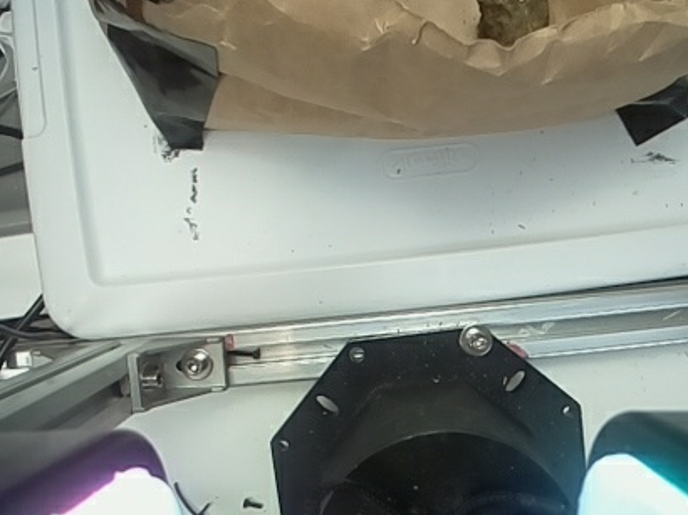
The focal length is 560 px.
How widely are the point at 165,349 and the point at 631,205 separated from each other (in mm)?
246

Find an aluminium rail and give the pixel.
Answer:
(660, 317)

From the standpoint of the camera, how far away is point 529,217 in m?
0.273

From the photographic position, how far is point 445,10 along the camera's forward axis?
280 mm

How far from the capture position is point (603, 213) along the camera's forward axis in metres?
0.271

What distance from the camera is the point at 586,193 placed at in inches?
10.70

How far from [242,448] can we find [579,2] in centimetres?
29.1

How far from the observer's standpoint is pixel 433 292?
10.88 inches

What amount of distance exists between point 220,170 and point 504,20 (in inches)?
6.38

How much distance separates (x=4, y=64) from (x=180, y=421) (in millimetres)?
228

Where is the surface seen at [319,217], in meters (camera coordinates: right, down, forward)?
(-0.012, -0.020, 0.281)

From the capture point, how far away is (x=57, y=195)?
288 millimetres

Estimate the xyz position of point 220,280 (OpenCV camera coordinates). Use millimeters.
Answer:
(-63, 12, 284)

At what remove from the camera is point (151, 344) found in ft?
0.925

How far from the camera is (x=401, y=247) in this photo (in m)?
0.278
